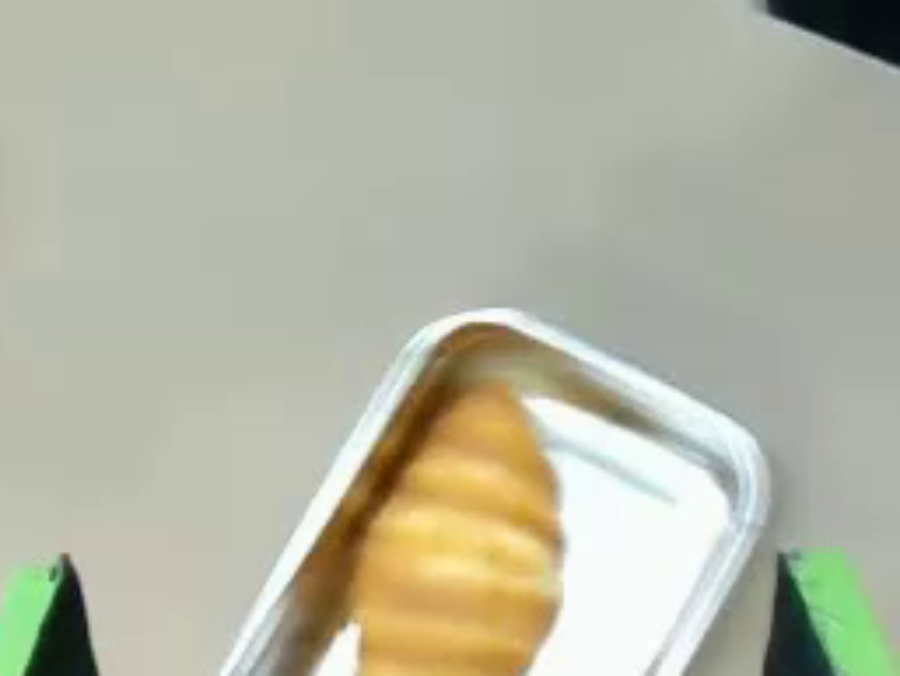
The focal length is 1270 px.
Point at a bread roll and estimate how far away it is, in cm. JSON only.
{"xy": [453, 600], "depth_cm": 39.7}
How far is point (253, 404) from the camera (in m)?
0.492
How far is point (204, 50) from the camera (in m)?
0.556
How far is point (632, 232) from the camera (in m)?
0.471
